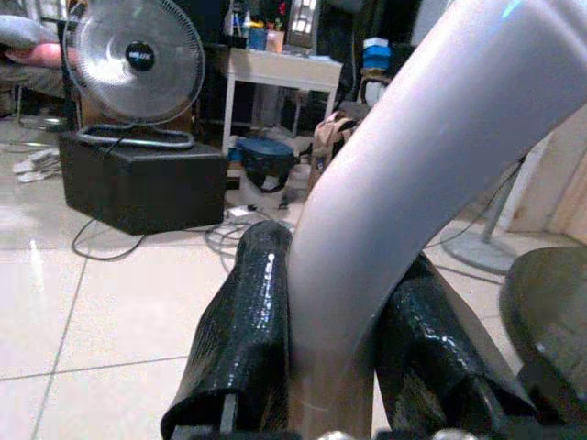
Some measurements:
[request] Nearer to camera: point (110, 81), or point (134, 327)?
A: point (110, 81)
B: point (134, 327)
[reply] B
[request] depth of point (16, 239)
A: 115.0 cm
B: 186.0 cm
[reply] A
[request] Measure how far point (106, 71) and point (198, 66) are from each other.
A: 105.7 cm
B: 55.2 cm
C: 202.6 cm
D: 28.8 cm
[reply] D
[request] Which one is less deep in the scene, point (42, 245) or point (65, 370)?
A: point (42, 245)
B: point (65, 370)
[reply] B
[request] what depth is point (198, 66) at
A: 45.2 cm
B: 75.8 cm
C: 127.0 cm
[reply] C
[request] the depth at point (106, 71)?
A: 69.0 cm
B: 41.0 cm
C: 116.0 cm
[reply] C
